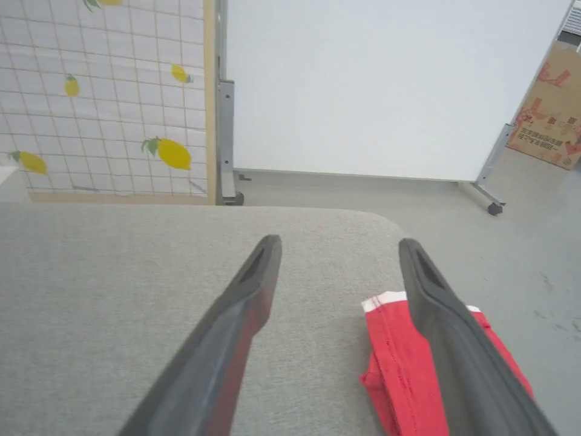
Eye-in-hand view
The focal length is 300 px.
please estimate depth for the bunched garment at x=396, y=363
Reply in plain English. Answer: From the viewpoint of this photo, the bunched garment at x=396, y=363 is 23.1 centimeters away.
please estimate depth for pixel x=132, y=109
Reply in plain English. Answer: Pixel x=132, y=109 lies at roughly 75.3 centimeters from the camera.
What's the camera's distance to pixel x=450, y=392? Reply in plain English. Answer: From the look of it, pixel x=450, y=392 is 6.3 centimeters from the camera.
the depth at pixel x=263, y=226? Reply in plain English. Answer: The depth of pixel x=263, y=226 is 38.9 centimeters.
depth from camera for pixel x=549, y=378
Reply in plain English. Answer: Along the camera's viewing axis, pixel x=549, y=378 is 62.8 centimeters out.
